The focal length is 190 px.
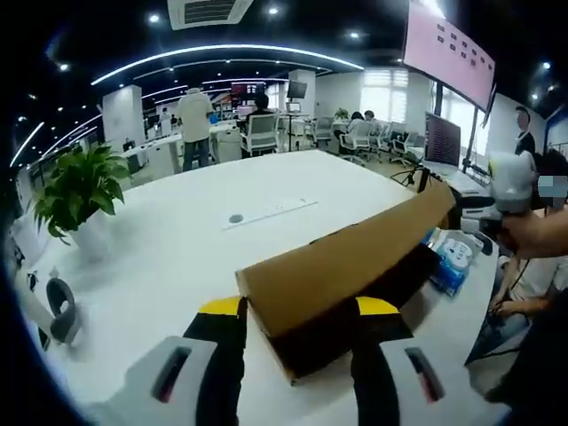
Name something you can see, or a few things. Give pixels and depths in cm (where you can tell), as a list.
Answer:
- white table (177, 240): 40.5 cm
- potted plant (80, 200)
- cardboard shoe box (347, 275)

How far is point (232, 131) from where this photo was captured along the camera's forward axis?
2631 mm

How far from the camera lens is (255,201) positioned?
57.7cm

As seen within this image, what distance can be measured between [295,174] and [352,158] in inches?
120.52

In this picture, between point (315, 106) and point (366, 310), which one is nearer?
point (366, 310)

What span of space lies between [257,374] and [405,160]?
4.538 meters

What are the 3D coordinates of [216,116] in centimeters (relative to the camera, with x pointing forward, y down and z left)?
(435.8, -275.9, 216.0)

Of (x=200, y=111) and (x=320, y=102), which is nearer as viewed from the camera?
(x=200, y=111)

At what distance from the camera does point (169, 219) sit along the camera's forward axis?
479 millimetres

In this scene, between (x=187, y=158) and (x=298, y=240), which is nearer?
(x=298, y=240)

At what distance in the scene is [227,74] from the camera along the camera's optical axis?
4.666 meters

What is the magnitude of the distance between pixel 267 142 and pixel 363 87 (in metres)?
3.863

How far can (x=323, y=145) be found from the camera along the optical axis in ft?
12.444

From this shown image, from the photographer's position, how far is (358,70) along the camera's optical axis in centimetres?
404.8

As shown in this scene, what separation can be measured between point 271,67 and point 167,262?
6.677 metres

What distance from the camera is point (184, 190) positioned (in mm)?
656

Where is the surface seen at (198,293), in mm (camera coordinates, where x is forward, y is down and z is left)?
(288, 140, 175)

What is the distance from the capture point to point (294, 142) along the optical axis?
383.1cm
